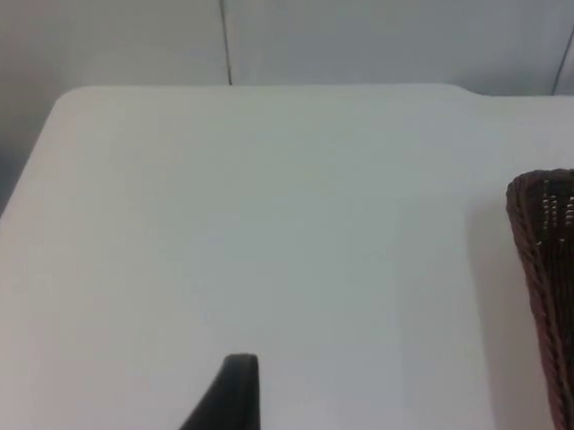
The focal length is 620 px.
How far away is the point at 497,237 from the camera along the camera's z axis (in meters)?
0.540

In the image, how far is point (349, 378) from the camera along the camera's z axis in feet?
1.398

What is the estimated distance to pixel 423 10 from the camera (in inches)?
26.28

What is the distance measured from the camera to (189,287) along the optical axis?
1.587 ft

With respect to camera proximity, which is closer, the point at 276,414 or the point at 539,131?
the point at 276,414

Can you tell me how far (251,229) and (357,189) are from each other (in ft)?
0.357

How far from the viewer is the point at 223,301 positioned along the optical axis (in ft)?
1.558

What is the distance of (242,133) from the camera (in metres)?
0.641

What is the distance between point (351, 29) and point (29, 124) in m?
0.398

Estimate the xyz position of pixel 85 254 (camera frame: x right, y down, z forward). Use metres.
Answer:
(-0.166, 0.032, 0.513)

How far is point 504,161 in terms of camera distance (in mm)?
608

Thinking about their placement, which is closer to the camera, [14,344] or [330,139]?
[14,344]

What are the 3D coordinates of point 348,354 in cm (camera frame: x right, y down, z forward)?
(4.3, 9.8, 43.9)

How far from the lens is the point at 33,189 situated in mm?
576

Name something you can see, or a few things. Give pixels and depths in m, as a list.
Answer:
- grey partition wall (355, 19): 0.675 m

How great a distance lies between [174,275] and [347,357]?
5.97 inches

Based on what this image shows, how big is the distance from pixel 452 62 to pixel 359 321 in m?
0.377

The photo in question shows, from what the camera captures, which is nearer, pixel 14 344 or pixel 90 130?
pixel 14 344
